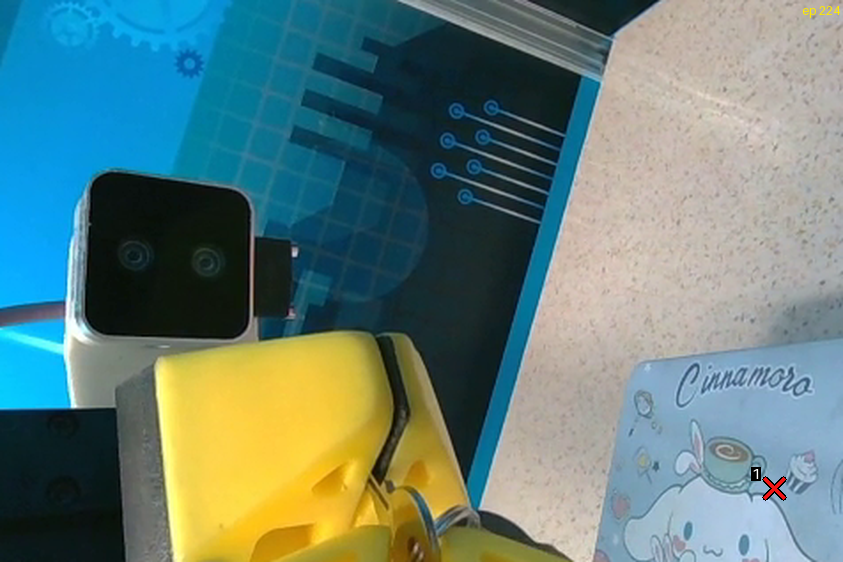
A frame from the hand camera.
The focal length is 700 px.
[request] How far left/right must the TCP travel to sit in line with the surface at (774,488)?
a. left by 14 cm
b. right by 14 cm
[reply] b
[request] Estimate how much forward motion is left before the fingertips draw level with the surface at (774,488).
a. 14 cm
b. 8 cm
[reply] a
